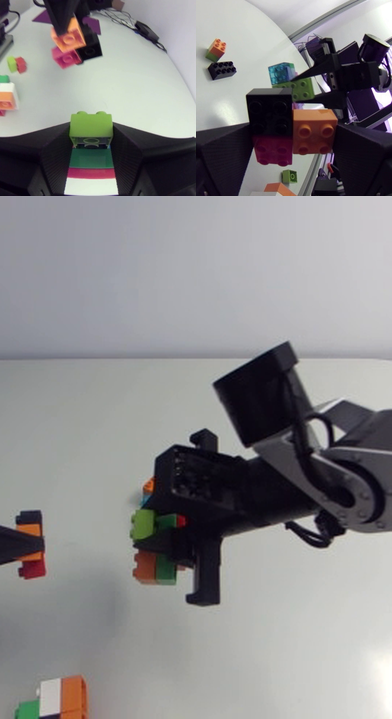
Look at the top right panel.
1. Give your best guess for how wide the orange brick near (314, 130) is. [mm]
About 31 mm
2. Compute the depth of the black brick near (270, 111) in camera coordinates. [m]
About 0.093 m
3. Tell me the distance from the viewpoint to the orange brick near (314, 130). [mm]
About 95 mm
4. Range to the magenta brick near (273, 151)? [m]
About 0.099 m
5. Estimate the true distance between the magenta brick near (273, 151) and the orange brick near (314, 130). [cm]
About 3.8 cm
